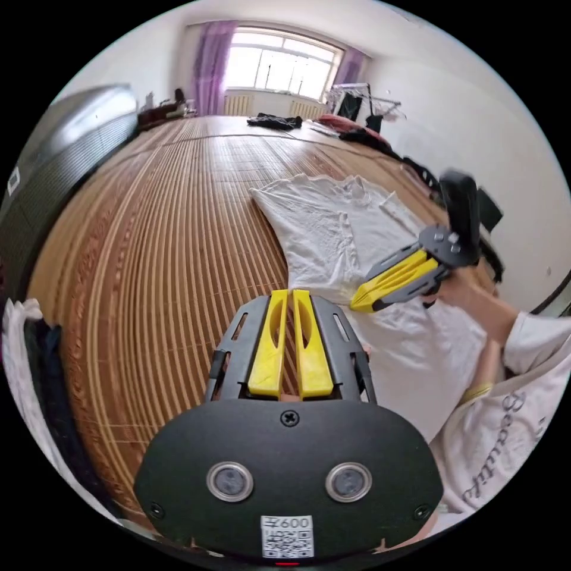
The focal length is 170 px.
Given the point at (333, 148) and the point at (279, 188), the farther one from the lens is the point at (333, 148).
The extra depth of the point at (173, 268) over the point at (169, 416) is 104 millimeters.
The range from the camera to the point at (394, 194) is 602 millimeters.
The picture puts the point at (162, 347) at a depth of 186 millimeters.
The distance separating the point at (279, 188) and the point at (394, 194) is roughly 555 millimeters.
